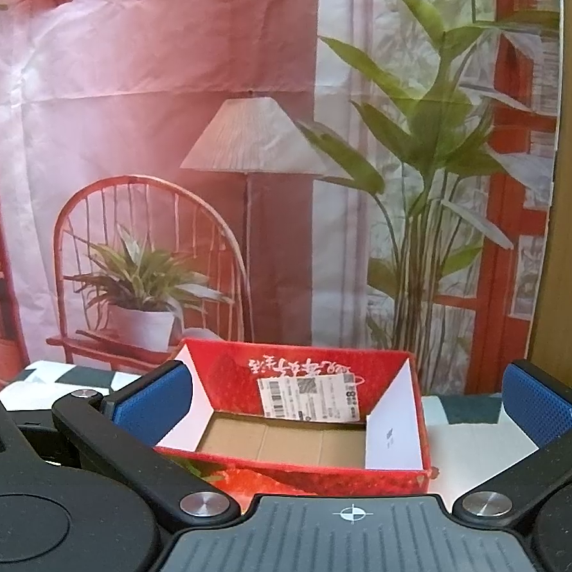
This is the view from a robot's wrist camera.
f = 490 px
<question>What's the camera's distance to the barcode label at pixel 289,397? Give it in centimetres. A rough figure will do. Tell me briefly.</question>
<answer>The barcode label at pixel 289,397 sits about 65 centimeters away.</answer>
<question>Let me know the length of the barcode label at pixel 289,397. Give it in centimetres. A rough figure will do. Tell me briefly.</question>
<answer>Roughly 14 centimeters.</answer>
